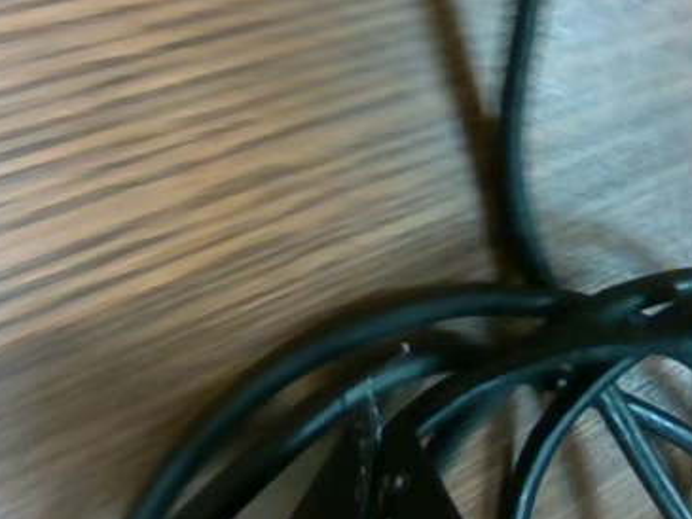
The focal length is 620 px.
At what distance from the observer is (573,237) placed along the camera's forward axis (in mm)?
117

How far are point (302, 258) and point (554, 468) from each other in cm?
7.4

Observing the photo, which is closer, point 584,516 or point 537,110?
point 537,110

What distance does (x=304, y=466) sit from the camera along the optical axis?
0.105 metres

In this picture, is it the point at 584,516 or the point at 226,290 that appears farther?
the point at 584,516

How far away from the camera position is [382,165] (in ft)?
0.323

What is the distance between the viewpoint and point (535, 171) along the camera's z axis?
4.32 inches

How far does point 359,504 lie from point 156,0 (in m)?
0.068

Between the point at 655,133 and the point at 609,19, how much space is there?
25 mm

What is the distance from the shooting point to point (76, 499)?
0.093 metres

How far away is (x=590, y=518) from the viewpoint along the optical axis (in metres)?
0.136

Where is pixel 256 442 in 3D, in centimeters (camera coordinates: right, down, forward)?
(-1.4, 2.9, 10.0)

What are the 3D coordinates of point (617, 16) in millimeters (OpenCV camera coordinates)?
(50, -45, 108)

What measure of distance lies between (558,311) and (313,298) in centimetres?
4.7

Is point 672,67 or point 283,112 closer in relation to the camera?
point 283,112

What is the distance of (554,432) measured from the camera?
118 millimetres

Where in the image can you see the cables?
[514, 99]

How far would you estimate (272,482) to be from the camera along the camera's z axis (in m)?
0.103
